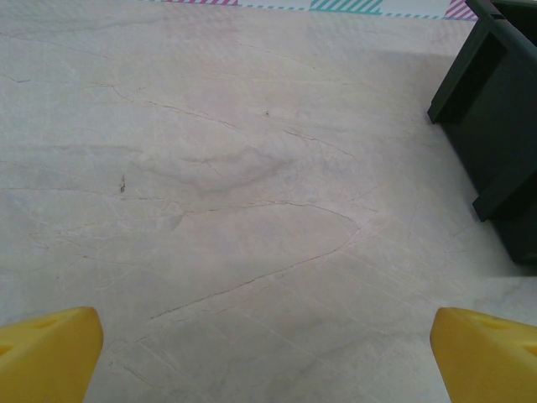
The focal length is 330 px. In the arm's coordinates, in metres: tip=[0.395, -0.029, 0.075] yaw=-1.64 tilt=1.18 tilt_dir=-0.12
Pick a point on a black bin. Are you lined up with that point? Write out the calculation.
Black bin: pixel (483, 104)
Where the gripper would land if it went straight down: (252, 377)
Gap right in the picture ~ 0.139 m
Gap up in the picture ~ 0.145 m
Picture right, in the arm's axes = (cos(yaw), sin(yaw)) = (cos(-1.64), sin(-1.64)) = (-0.069, -0.998)
Picture up, in the arm's axes = (-sin(yaw), cos(yaw)) = (0.998, -0.069)
Move = gap right * picture right + gap up * picture up = 0.139 * (-0.069, -0.998) + 0.145 * (0.998, -0.069) = (0.135, -0.149) m
Target = tip + move = (0.395, -0.029) + (0.135, -0.149) = (0.530, -0.178) m
Length of the move = sqrt(0.135**2 + (-0.149)**2) = 0.201 m
Lined up (within 0.02 m)? 0.201 >= 0.02, so no
